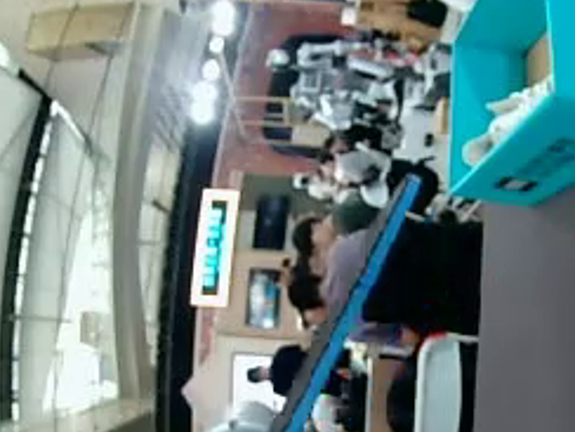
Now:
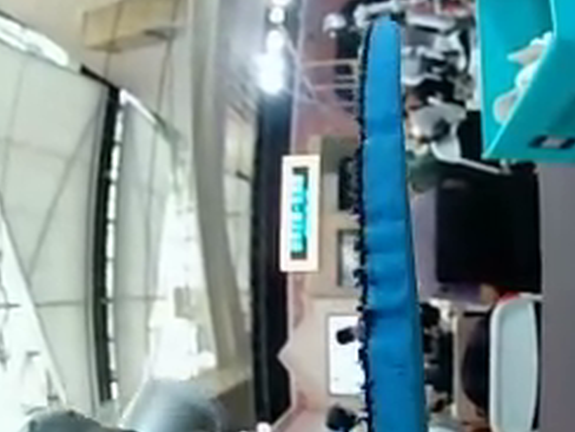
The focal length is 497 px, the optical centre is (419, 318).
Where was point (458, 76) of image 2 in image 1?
[387, 125]
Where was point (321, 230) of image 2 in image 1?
[234, 267]
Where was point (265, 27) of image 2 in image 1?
[203, 55]
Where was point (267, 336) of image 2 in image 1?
[172, 370]
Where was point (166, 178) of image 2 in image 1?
[85, 198]
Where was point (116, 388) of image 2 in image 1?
[17, 409]
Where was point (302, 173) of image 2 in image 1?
[221, 207]
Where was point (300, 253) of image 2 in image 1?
[211, 289]
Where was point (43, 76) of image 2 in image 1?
out of view
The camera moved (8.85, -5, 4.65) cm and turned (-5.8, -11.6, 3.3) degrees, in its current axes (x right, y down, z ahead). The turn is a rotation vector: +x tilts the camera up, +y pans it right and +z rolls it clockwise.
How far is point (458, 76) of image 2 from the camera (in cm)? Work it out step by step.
Same point in image 1: (387, 125)
Lens distortion: too large to triangulate
Estimated depth ≈ 492.2 cm
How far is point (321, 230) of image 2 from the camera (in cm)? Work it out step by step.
Same point in image 1: (234, 267)
Lens distortion: too large to triangulate
Estimated depth ≈ 701.8 cm
